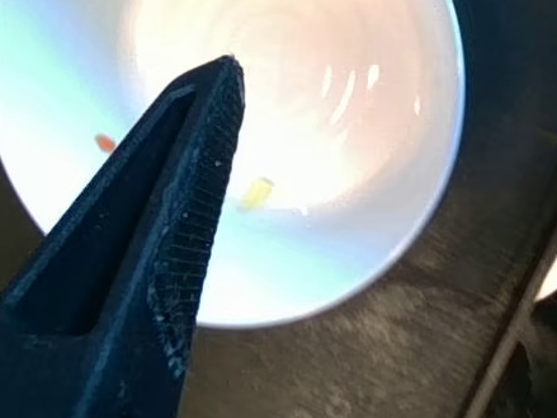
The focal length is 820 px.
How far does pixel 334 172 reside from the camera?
0.780 ft

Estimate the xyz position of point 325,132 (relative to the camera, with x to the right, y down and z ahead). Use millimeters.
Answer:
(14, -22, 236)

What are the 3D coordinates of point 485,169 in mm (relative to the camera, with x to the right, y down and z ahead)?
(58, -11, 228)

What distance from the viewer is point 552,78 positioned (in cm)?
21.5

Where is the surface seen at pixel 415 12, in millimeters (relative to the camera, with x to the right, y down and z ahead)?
(35, -51, 209)

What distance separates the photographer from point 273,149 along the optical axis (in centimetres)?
24.4

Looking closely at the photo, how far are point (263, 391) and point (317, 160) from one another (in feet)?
0.254

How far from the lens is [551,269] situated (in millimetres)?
223

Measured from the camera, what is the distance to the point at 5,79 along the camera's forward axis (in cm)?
22.1

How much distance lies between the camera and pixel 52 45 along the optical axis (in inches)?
8.84

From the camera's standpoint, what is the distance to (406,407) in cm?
25.2

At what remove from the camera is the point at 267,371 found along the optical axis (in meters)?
0.266

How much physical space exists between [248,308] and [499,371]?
79 mm

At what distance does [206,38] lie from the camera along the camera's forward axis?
239mm

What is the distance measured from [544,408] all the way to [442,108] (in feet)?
0.343

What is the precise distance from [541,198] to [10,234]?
0.170m
